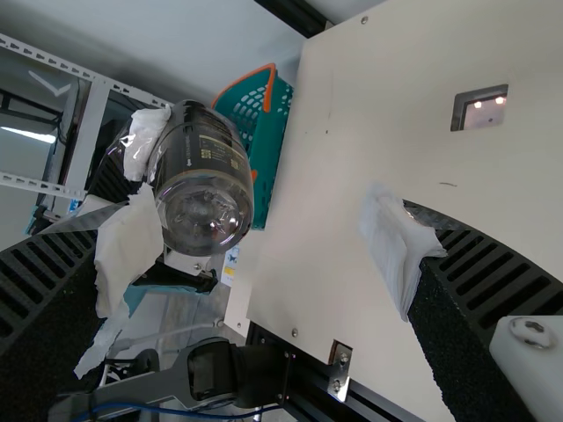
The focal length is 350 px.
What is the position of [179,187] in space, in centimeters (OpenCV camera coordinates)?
(-5.8, -1.3, 19.5)

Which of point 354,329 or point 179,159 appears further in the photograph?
point 354,329

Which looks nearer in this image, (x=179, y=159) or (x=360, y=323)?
(x=179, y=159)

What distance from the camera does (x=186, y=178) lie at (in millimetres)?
194

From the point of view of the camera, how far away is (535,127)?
1.214ft

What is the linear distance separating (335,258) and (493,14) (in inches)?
15.47

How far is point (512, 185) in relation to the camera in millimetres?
377

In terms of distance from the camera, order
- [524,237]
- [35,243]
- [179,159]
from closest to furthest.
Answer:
[35,243] → [179,159] → [524,237]

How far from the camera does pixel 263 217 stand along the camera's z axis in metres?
0.729

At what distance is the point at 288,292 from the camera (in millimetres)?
628

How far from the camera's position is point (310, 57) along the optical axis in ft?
2.358

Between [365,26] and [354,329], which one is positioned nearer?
[354,329]

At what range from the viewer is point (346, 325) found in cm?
51.7

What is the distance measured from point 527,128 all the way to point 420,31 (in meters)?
0.232

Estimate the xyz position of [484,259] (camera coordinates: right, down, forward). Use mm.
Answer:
(46, 11, 79)

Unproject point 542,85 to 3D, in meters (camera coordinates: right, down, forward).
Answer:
(0.284, -0.137, 0.372)

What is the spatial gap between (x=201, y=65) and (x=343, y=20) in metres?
0.520

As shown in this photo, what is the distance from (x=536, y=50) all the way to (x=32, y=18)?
1.224m

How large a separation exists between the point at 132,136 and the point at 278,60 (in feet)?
2.549

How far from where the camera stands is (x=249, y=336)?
713mm

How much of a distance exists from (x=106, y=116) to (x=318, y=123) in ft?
2.787

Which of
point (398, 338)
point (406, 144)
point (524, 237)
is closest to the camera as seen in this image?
point (524, 237)

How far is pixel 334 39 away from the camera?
2.189ft
